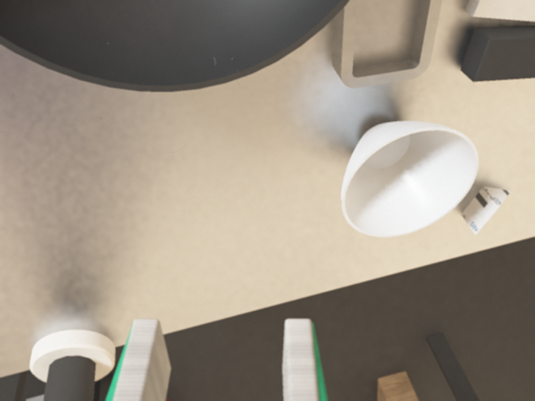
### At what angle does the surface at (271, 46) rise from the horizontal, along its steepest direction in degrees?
78

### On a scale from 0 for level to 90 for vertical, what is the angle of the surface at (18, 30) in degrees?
72

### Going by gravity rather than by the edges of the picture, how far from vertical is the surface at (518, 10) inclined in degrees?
90

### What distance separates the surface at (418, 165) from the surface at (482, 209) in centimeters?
11.9

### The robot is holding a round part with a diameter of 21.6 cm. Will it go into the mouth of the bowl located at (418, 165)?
No.

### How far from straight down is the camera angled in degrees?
44

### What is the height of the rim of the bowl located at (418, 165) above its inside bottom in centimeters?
5.6

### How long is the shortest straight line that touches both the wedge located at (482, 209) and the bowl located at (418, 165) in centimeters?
9.5

